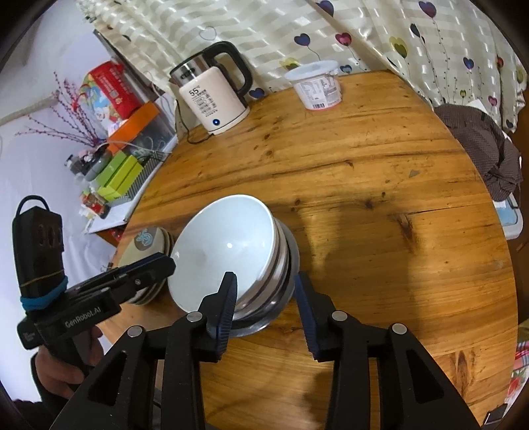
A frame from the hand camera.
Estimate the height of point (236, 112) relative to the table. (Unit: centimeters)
2.8
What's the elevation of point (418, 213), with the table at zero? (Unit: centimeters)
0.0
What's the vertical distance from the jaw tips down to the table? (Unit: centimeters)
7.4
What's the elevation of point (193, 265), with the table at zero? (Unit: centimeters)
6.0
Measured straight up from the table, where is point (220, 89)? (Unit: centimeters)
11.0
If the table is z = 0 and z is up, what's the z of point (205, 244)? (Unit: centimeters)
5.8
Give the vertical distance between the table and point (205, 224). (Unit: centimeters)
6.9
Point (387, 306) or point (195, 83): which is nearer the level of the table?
point (387, 306)
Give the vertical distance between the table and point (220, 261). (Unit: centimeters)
4.4
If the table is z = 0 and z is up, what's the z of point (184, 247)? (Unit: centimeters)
7.0
